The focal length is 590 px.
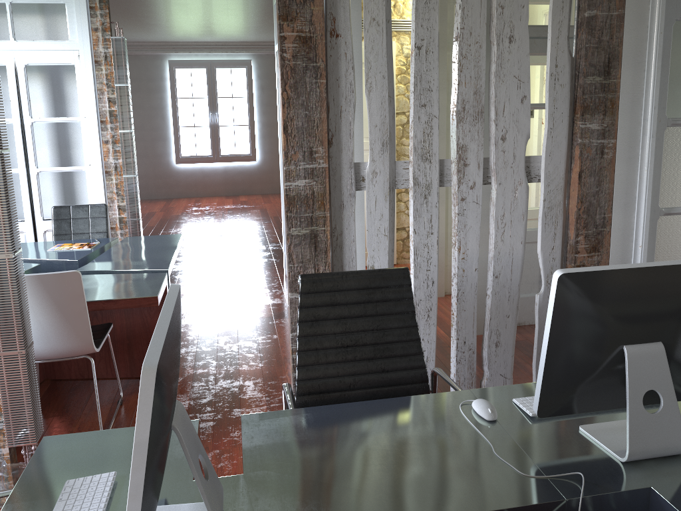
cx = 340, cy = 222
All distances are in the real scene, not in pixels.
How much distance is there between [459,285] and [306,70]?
1.14 metres

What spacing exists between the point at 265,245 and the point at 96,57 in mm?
3052

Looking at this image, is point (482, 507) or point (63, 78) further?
point (63, 78)

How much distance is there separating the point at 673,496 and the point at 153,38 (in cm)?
1088

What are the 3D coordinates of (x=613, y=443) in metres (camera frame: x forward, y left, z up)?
(1.52, -0.71, -0.57)

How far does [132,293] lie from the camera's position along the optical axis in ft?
10.5

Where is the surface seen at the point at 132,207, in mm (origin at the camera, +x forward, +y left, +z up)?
(5342, 1891, 133)

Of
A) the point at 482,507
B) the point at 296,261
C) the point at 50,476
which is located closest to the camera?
the point at 482,507

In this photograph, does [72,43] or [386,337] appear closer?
[386,337]

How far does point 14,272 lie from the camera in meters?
2.29

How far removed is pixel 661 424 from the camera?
1451 mm

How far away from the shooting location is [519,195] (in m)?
2.59

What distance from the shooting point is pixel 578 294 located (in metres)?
1.41

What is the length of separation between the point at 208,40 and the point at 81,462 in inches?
418

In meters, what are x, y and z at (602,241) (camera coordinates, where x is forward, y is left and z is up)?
(2.65, -1.18, -0.09)

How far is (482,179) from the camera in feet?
8.34

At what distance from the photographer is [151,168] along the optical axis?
38.2ft

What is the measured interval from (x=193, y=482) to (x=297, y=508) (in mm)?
279

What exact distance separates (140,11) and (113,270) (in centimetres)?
540

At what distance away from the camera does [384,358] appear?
217cm

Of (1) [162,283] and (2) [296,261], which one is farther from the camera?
(1) [162,283]

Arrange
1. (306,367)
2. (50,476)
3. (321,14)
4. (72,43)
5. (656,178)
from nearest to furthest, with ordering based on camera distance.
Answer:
(50,476) → (306,367) → (321,14) → (656,178) → (72,43)

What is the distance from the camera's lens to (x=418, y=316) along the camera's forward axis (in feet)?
8.53
